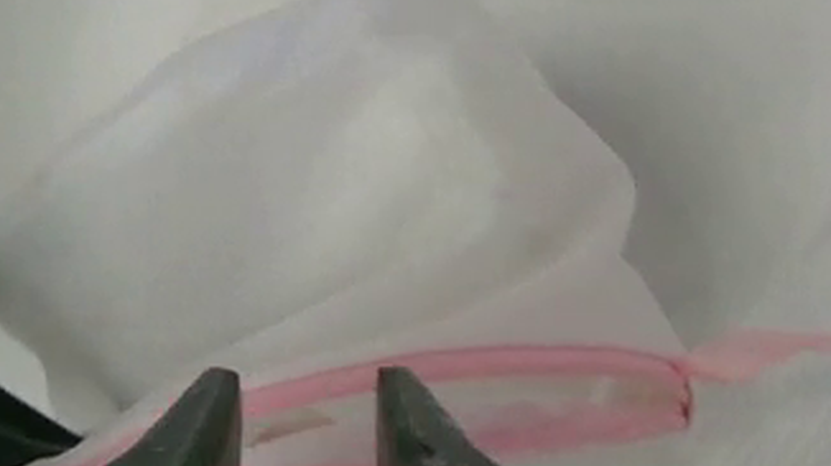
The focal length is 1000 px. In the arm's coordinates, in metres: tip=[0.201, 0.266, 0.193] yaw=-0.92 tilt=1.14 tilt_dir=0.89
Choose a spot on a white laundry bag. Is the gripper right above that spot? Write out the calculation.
White laundry bag: pixel (345, 187)
Spot straight below the gripper: (572, 428)
Offset right in the picture ≈ -0.022 m
Offset up in the picture ≈ 0.049 m
Picture right, in the arm's axes = (cos(yaw), sin(yaw)) = (cos(-0.92), sin(-0.92)) = (0.606, -0.796)
Picture up, in the arm's axes = (-sin(yaw), cos(yaw)) = (0.796, 0.606)
Move = offset right × picture right + offset up × picture up = -0.022 × (0.606, -0.796) + 0.049 × (0.796, 0.606) = (0.026, 0.047) m
New position = tip + move = (0.201, 0.266) + (0.026, 0.047) = (0.227, 0.313) m
Length of the move = √(0.026² + 0.047²) = 0.054 m
Lined up (within 0.02 m)? 0.054 ≥ 0.02, so no
